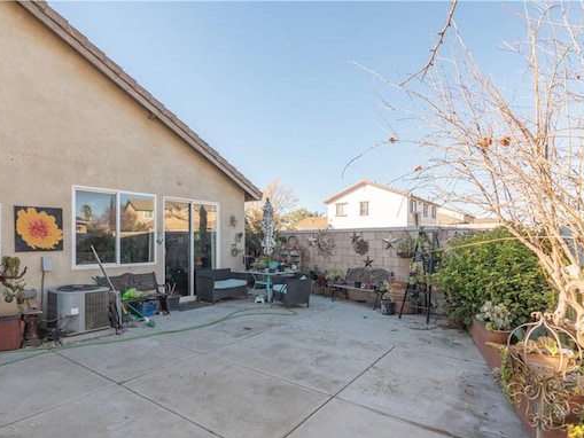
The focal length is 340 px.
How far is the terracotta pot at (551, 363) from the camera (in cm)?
243.7
